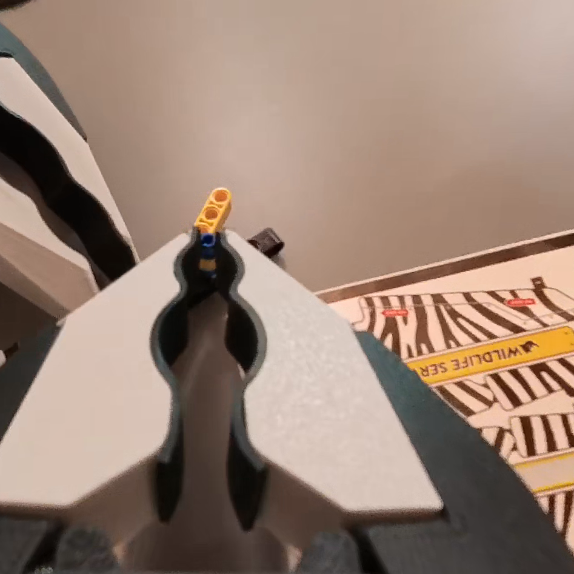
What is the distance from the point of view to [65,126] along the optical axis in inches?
6.51

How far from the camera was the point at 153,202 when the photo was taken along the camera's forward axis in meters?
0.194

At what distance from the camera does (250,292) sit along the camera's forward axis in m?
0.105

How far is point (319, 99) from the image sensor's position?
21.6cm

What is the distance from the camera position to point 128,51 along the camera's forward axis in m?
0.228

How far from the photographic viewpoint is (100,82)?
8.67 inches
